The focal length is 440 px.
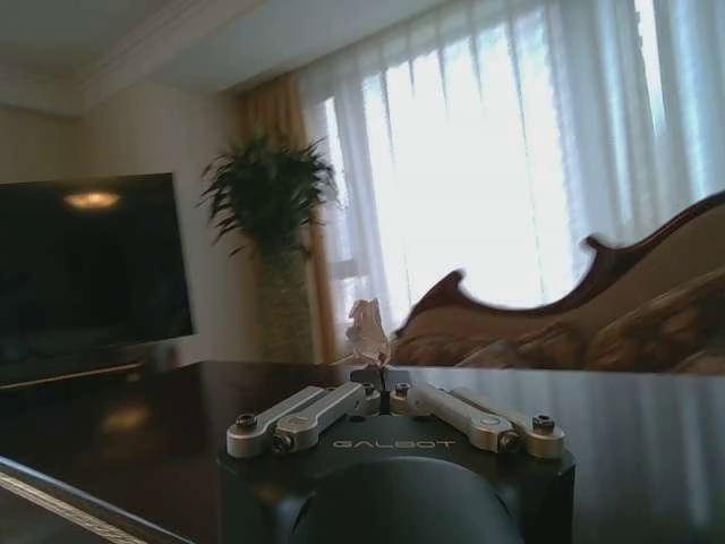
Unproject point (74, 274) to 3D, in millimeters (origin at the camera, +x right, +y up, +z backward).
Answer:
(-1522, 1, -2358)

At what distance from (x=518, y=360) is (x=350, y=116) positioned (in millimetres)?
1978

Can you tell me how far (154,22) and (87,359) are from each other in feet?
6.200

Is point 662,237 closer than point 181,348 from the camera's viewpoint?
Yes

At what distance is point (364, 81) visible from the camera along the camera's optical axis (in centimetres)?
277.4

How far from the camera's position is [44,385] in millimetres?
2222

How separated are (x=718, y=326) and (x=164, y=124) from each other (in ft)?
9.445

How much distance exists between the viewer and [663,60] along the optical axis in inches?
77.30

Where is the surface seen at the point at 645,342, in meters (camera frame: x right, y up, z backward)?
(0.863, -0.204, -1.317)

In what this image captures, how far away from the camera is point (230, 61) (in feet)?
8.452

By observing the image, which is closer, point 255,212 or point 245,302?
point 255,212

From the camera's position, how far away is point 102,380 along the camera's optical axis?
2279 millimetres

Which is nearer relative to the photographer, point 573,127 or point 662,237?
point 662,237

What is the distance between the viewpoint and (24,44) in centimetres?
246.4

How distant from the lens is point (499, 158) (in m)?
2.370

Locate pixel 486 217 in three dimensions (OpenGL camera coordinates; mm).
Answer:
(709, 319, -2434)

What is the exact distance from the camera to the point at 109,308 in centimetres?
240.5

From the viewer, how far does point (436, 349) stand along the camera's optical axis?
173.2 centimetres

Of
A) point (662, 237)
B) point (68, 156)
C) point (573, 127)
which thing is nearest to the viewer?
point (662, 237)

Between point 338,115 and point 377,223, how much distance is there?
77.9 cm

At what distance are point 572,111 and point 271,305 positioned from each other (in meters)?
1.841

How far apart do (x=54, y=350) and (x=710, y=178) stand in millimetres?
3288

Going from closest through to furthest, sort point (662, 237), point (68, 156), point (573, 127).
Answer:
point (662, 237), point (573, 127), point (68, 156)
